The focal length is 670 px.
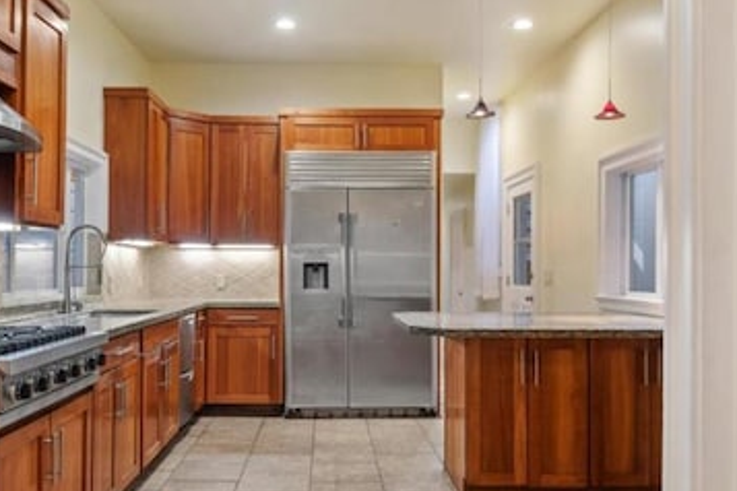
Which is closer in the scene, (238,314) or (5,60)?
(5,60)

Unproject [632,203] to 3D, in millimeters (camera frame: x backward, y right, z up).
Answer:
(-4831, 1859, 294)

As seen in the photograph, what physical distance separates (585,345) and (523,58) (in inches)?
136

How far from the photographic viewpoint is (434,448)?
4451 mm

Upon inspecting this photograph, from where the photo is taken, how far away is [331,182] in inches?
210

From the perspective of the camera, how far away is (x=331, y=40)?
17.7 ft

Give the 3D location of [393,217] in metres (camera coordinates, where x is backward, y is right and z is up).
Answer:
(-5.33, 0.19, 0.22)

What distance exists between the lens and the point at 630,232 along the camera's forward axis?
4830mm

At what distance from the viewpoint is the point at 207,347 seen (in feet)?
17.4

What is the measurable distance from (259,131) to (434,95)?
5.29ft

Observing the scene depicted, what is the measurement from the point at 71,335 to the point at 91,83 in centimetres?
261

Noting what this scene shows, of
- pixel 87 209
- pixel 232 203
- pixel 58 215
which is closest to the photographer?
pixel 58 215

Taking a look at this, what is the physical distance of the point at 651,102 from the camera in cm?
415

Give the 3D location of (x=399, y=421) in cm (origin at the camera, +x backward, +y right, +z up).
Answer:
(-521, 24, -139)

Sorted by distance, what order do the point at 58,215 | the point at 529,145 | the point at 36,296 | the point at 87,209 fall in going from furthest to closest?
the point at 529,145, the point at 87,209, the point at 36,296, the point at 58,215

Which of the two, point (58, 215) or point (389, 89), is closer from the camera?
point (58, 215)

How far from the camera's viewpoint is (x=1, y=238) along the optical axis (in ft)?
10.6

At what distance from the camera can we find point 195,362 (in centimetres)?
498

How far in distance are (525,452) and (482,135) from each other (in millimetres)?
5798

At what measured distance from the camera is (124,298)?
5.07m

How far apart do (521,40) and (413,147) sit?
49.6 inches

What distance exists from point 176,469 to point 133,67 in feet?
10.9

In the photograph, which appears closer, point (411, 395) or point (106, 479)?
point (106, 479)
